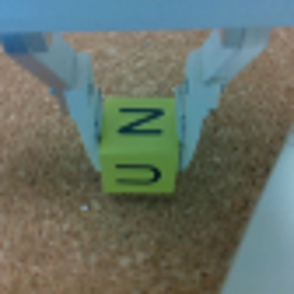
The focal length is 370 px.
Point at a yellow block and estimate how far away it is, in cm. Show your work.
Location: (138, 145)
Edge pixels: (138, 99), (138, 190)
Apparent size = 190 − 99 = 91 px
Real size ≈ 4.7 cm
Depth = focal length × real size / apparent size = 370 × 4.7 / 91 = 19.1 cm
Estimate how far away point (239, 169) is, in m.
0.205
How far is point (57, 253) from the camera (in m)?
0.186
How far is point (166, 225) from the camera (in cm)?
19.0
